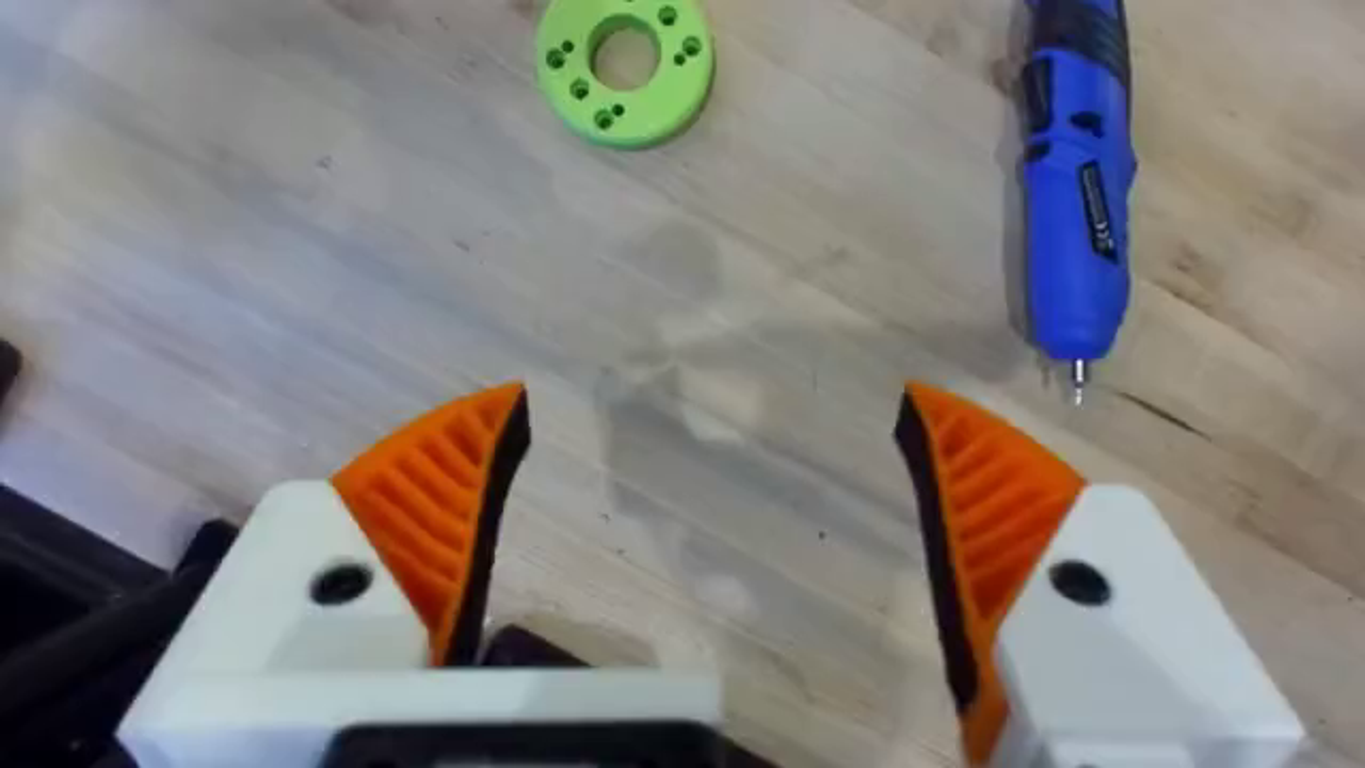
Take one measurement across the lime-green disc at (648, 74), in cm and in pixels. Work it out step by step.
Physical span ≈ 9.0 cm
Edge pixels: (538, 74), (713, 74)
Apparent span = 713 - 538 = 175 px
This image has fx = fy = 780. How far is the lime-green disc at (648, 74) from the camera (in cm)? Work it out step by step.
Distance from the camera = focal length * physical span / apparent span = 780 * 9.0 / 175 = 40.1 cm
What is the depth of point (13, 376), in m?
0.429
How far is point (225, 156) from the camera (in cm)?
42.3
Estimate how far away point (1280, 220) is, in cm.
42.7
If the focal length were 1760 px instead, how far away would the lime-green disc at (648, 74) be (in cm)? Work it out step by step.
Distance from the camera = focal length * physical span / apparent span = 1760 * 9.0 / 175 = 90.5 cm
